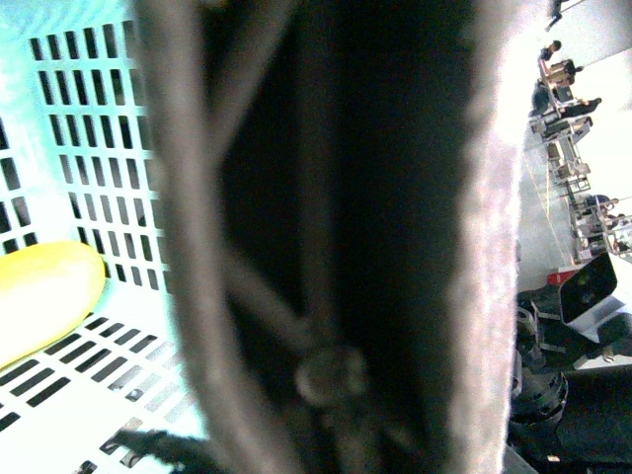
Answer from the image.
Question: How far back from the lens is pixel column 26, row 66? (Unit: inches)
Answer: Around 10.6 inches

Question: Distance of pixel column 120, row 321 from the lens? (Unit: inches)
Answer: Around 12.0 inches

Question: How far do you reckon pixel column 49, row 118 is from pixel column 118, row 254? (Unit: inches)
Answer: Around 4.4 inches

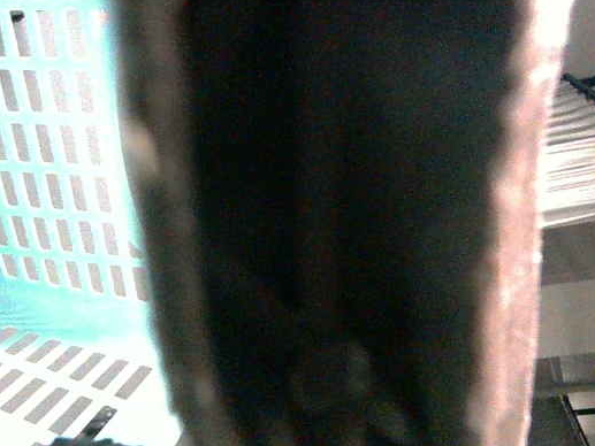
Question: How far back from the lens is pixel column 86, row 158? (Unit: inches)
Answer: Around 9.7 inches

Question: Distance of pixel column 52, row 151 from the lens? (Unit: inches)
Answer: Around 9.8 inches

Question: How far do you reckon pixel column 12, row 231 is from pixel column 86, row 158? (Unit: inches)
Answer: Around 3.1 inches

